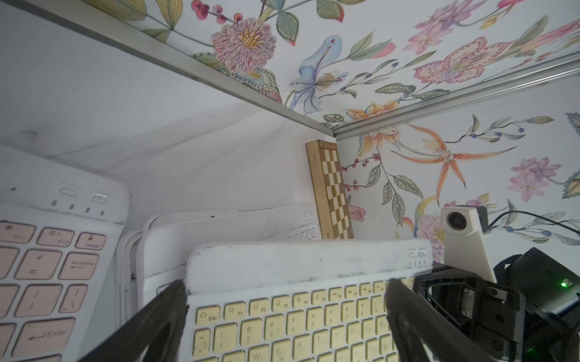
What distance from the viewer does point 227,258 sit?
0.394ft

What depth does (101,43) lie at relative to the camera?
0.160 meters

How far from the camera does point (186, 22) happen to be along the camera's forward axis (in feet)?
0.703

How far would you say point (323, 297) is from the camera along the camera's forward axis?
0.505 ft

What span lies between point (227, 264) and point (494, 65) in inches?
24.39

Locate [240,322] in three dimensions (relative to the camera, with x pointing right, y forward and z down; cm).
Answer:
(-2.8, 12.3, 8.3)

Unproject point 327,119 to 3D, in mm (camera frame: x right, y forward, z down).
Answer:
(117, 596, -157)

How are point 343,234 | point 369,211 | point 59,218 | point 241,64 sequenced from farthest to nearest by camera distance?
point 369,211 → point 343,234 → point 241,64 → point 59,218

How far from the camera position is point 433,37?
320 millimetres

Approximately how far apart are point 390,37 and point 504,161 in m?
0.439

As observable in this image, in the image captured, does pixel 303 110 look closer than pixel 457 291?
No

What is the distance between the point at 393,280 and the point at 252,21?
273 millimetres

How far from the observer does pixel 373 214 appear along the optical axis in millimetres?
646

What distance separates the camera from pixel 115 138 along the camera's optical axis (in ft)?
0.519

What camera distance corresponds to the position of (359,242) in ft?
0.574

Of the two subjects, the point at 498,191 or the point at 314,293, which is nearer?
the point at 314,293

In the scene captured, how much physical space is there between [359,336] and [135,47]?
0.318 metres
